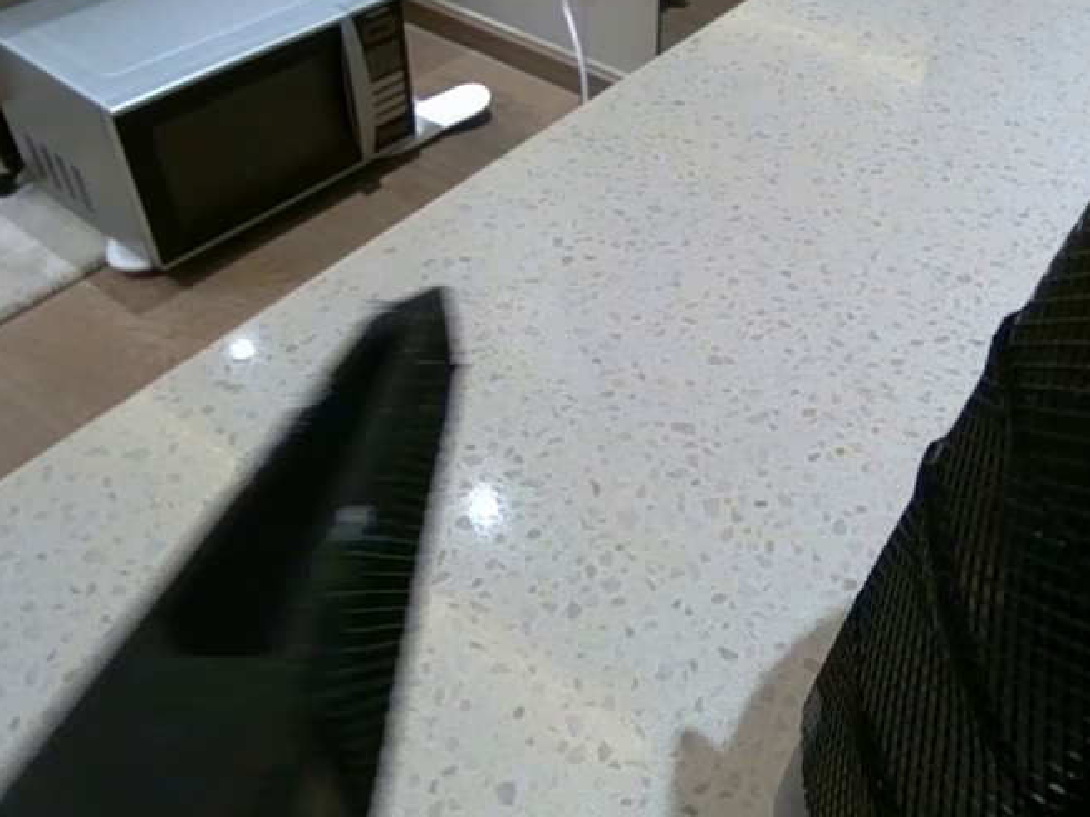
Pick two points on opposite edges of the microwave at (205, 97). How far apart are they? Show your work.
True size ≈ 54.8 cm
Edges: (23, 159), (402, 32)
Apparent size = √((402 - 23)² + (159 - 32)²) = 400 px
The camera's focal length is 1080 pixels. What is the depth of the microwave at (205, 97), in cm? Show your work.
Distance from the camera = focal length × true size / apparent size = 1080 × 54.8 / 400 = 148.0 cm
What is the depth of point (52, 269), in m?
1.453
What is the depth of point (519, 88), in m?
1.819
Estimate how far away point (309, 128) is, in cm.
151.3
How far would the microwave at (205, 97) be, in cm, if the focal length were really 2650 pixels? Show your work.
Distance from the camera = focal length × true size / apparent size = 2650 × 54.8 / 400 = 363.1 cm
